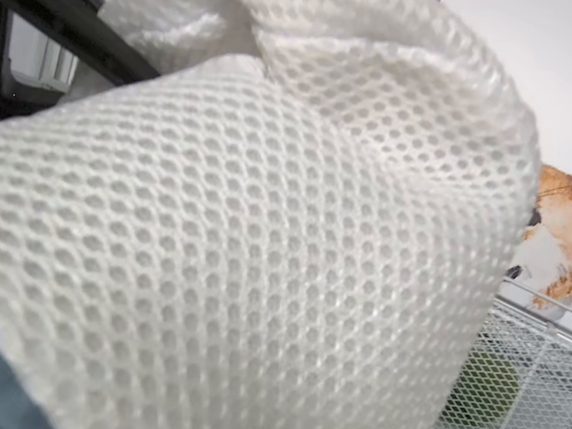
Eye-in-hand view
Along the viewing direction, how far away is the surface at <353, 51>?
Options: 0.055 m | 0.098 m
0.098 m
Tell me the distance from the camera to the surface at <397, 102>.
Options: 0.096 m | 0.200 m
0.096 m
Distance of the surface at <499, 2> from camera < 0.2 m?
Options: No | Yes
No
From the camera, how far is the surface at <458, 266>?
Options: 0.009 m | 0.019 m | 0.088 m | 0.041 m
0.088 m
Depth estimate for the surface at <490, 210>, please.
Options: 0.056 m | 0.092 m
0.092 m
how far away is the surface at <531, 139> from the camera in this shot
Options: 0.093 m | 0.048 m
0.093 m
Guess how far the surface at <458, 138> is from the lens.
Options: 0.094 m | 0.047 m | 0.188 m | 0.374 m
0.094 m
